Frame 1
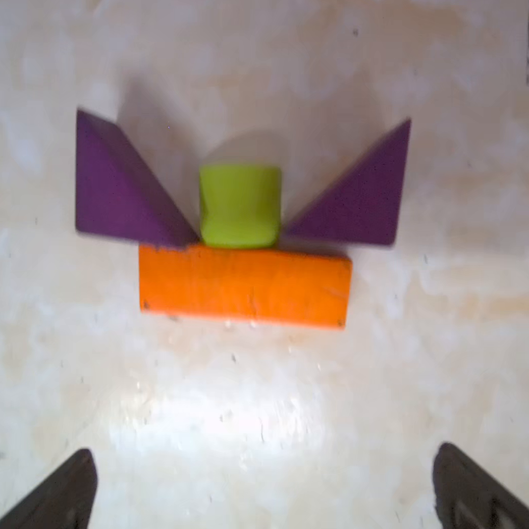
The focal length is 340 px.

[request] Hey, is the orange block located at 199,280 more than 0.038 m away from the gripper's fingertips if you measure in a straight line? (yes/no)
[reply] Yes.
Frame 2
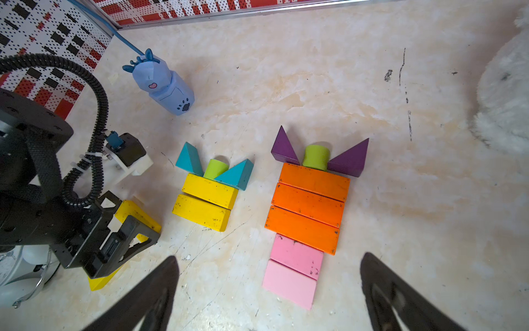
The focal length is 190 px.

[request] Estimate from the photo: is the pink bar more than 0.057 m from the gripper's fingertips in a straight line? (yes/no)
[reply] Yes.
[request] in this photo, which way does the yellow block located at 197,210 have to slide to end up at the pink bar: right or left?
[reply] Right.
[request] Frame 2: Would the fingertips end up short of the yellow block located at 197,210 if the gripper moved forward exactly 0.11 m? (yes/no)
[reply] Yes.
